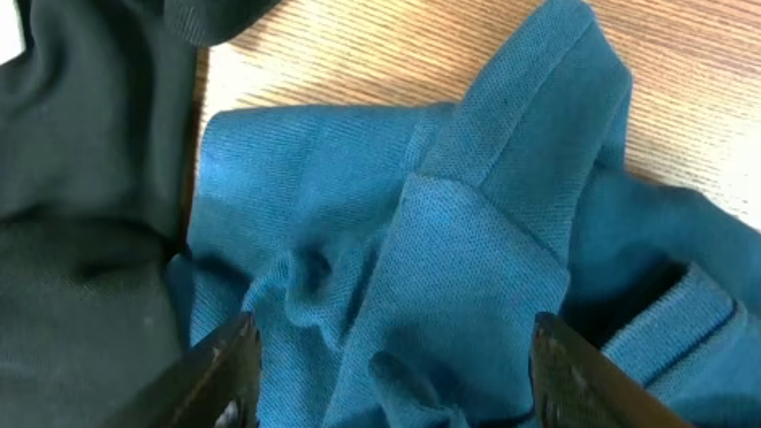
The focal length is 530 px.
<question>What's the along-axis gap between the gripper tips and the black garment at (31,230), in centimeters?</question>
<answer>7.1 cm.</answer>
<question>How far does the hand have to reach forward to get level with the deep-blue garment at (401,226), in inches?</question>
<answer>It's 2.0 in.</answer>
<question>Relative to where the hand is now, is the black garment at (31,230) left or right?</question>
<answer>Left.</answer>
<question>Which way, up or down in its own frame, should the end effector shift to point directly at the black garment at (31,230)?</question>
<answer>You'd move down.</answer>
